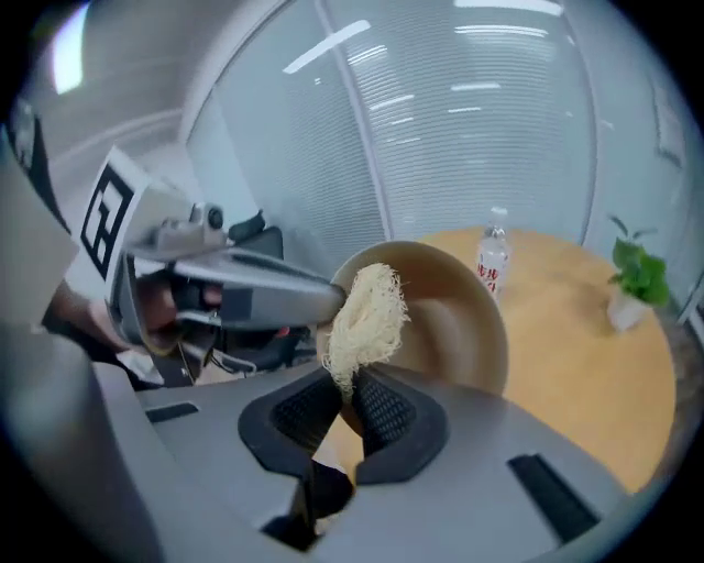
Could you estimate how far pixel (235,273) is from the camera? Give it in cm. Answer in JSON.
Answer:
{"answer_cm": 7.8}
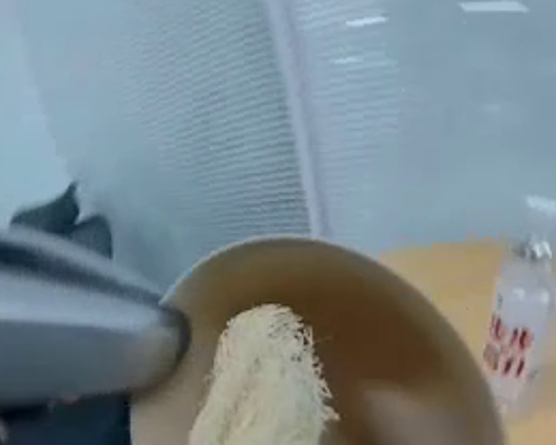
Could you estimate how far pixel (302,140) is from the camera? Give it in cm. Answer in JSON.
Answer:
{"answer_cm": 88.9}
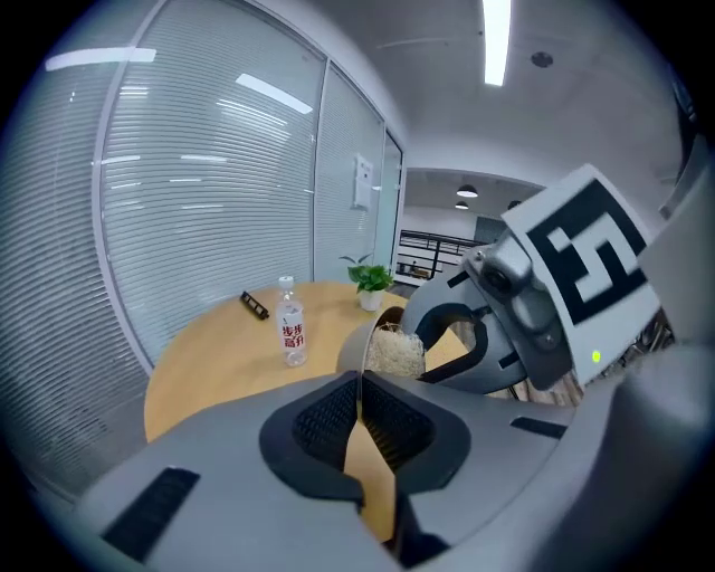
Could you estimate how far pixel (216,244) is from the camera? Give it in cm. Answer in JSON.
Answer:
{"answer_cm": 59.2}
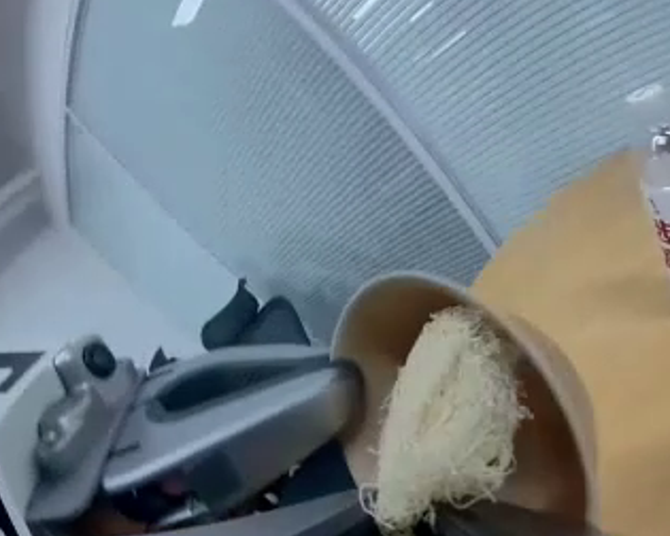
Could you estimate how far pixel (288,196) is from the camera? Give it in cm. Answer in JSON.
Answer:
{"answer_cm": 118.2}
